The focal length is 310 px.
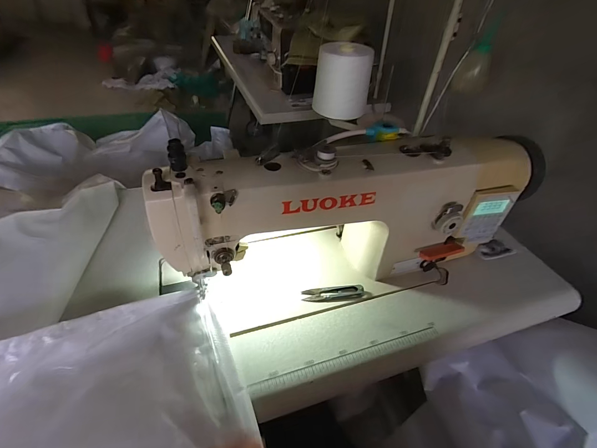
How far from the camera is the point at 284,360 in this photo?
42.6cm

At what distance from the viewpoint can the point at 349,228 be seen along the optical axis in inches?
22.77

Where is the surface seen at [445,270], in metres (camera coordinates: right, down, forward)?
(0.272, 0.086, 0.571)

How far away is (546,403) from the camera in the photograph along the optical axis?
50.8 cm

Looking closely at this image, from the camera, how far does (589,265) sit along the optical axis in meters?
0.852

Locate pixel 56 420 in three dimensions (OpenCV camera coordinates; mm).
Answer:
(-264, 214, 337)

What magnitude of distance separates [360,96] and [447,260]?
492 mm

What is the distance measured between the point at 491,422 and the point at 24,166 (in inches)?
81.32

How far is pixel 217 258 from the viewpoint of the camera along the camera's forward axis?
39.1cm

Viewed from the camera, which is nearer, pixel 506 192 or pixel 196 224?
pixel 196 224

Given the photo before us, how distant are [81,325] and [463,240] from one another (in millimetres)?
586

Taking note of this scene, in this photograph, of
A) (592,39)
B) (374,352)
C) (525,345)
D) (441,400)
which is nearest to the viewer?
(374,352)

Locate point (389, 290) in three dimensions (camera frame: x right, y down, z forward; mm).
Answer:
(160, 117, 543)

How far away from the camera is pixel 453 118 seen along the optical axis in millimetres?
1115

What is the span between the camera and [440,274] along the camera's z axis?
1.855ft

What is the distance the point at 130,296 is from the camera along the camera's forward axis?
49.1 centimetres

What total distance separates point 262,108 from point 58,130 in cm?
130.1

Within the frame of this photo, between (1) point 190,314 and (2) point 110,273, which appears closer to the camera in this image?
(1) point 190,314

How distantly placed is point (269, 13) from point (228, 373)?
4.432ft

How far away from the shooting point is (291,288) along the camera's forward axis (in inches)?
20.75

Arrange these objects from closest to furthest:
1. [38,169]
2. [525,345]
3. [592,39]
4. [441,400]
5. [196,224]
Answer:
[196,224], [525,345], [441,400], [592,39], [38,169]

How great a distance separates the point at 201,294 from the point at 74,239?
8.86 inches

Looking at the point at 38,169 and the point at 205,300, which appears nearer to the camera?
the point at 205,300
